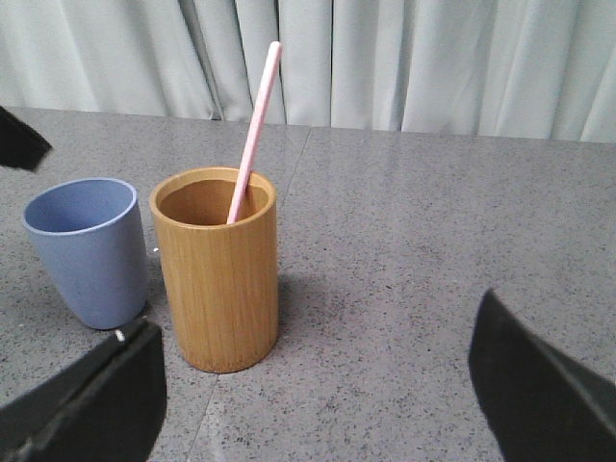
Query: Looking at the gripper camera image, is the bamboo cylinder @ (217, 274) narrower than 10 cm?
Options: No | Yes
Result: Yes
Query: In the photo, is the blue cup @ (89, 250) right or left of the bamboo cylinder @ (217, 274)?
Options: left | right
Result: left
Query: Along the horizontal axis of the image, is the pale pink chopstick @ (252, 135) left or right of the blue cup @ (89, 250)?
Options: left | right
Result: right
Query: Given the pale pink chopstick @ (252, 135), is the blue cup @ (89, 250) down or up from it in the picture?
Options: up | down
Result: down
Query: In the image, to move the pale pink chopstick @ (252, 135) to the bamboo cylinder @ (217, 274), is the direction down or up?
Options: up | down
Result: down
